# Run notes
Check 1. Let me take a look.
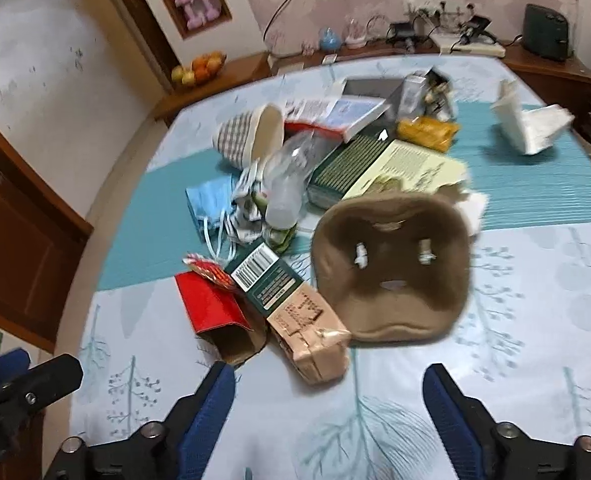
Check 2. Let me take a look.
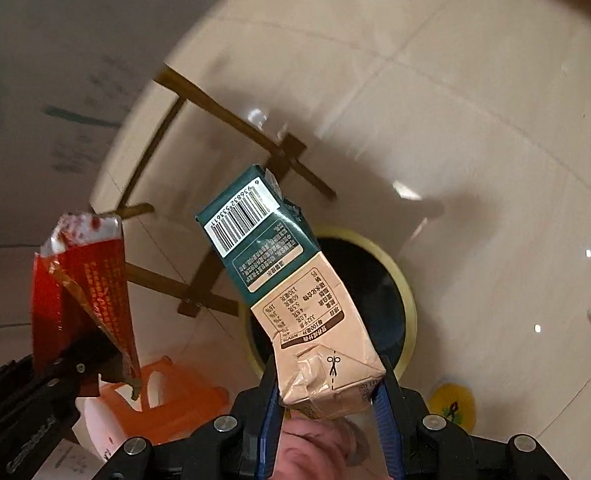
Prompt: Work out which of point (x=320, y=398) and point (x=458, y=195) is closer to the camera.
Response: Point (x=320, y=398).

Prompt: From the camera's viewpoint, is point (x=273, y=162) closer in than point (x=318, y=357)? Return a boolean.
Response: False

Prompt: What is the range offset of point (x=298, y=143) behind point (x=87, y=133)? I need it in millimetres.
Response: Approx. 397mm.

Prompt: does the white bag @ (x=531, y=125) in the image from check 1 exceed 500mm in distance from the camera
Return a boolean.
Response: False

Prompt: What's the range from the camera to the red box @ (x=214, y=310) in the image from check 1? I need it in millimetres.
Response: Approx. 220mm.

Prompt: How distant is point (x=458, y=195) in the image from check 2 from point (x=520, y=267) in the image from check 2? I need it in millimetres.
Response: Approx. 186mm.

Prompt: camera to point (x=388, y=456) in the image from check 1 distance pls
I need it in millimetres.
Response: Approx. 157mm.

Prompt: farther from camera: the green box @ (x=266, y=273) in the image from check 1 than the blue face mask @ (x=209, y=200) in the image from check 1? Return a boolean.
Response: False

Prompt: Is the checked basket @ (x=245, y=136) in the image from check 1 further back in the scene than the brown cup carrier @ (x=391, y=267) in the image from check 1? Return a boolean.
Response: True

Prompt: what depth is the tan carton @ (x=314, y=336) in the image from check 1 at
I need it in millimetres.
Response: Approx. 181mm.

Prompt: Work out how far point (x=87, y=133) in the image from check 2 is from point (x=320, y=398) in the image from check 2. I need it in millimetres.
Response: Approx. 217mm.

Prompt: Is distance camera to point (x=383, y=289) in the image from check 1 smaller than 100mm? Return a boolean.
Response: False

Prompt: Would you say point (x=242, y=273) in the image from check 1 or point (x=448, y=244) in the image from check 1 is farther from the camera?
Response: Point (x=242, y=273) in the image from check 1.

